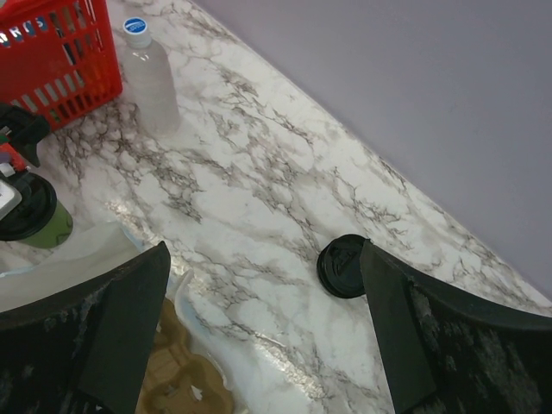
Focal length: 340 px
Input: What's the distance from my viewpoint to the spot at pixel (x=133, y=67)? Tell me briefly.
Output: About 45.7 centimetres from the camera.
Input: distance camera the spot at pixel (x=424, y=117)
Tell me briefly.
Output: Approximately 52.9 centimetres.
Input: Tell me the distance between the spot at pixel (x=268, y=174) and the spot at pixel (x=133, y=67). Tell me briefly.
Output: About 26.6 centimetres apart.
Input: Which sits closer to the camera, the spot at pixel (x=99, y=345) or the spot at pixel (x=344, y=246), in this frame? Answer in a sentence.
Output: The nearer one is the spot at pixel (x=99, y=345).
